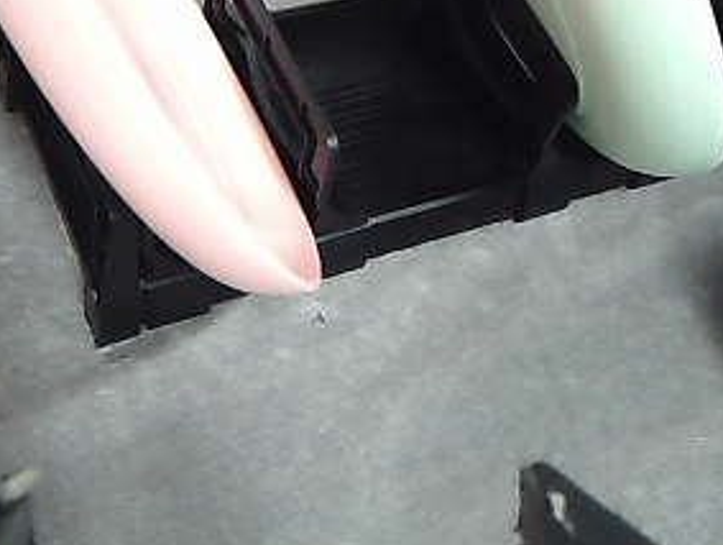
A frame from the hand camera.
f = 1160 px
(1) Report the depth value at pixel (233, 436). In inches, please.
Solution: Roughly 15.3 inches.
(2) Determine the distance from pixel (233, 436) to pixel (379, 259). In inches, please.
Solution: Roughly 3.6 inches.
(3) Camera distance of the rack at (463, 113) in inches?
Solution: Roughly 18.5 inches.
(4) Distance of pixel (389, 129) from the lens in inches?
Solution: Roughly 18.1 inches.
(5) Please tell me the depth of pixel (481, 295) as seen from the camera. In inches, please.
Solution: Roughly 17.3 inches.
